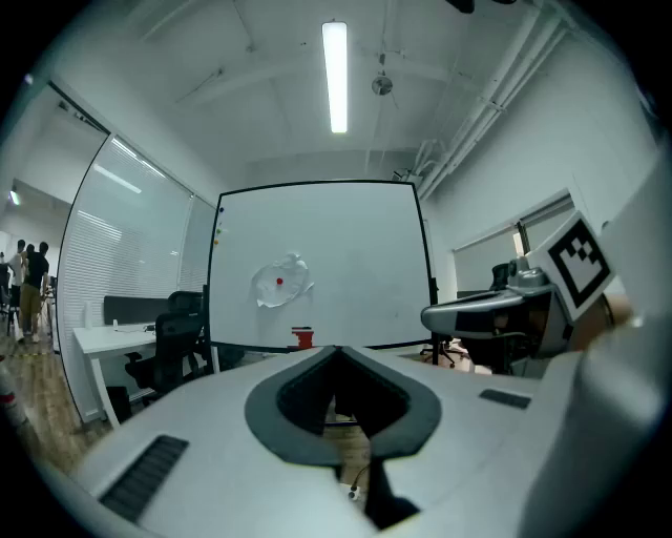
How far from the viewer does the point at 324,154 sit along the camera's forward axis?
2859 mm

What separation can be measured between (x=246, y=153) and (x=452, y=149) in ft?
11.926

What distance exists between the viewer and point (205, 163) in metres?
1.807

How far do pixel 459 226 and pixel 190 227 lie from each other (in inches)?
169.82

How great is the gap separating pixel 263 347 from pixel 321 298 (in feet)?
1.269

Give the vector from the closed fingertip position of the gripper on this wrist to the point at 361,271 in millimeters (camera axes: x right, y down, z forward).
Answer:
(117, -40, 650)

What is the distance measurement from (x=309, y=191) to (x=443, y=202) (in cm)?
321.5

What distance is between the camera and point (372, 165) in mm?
2880

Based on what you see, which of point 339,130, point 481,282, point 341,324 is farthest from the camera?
point 481,282

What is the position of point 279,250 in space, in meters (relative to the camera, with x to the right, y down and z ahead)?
(-0.284, -0.093, 0.776)

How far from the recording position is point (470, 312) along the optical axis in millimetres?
115

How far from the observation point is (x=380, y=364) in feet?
0.259

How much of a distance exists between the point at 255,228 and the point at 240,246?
4.95 inches

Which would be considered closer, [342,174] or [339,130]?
[339,130]

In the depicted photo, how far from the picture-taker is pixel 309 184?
836 mm

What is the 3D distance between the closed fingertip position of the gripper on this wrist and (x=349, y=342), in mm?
668

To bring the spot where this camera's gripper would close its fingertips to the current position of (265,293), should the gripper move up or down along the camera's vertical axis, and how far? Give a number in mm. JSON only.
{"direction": "down", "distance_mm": 69}

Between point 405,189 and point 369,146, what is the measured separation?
254.1 cm

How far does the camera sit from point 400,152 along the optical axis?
269.9 centimetres

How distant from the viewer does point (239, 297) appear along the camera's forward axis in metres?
0.738

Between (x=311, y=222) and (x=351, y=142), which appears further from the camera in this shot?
(x=351, y=142)

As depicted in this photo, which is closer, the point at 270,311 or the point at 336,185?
the point at 270,311

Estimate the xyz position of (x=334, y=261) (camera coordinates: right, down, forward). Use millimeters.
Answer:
(-7, -38, 767)

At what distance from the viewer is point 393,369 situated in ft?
0.235

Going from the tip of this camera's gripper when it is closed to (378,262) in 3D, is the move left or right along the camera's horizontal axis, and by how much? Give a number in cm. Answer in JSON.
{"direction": "right", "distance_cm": 20.3}

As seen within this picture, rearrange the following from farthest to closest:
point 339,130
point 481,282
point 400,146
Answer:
point 400,146
point 481,282
point 339,130

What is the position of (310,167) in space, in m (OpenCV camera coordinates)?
(-0.536, -2.123, 2.969)
